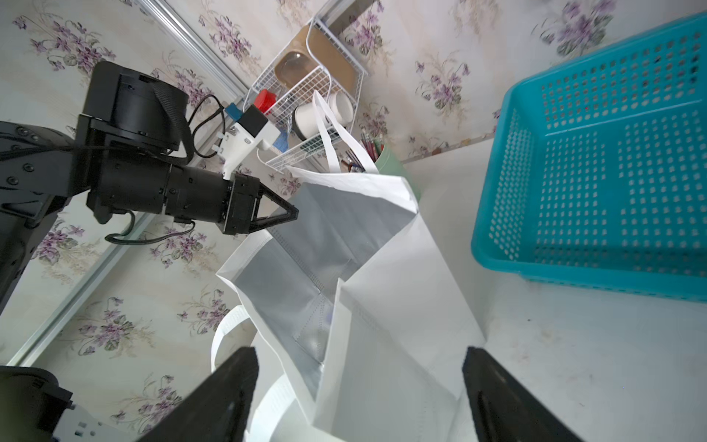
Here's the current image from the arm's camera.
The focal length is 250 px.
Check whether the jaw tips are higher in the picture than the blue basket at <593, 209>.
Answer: no
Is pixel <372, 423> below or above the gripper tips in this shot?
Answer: below
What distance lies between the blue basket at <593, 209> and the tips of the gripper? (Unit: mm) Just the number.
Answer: 430
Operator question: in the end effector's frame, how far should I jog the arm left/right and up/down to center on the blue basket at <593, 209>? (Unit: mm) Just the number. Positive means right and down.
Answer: [336, 58]
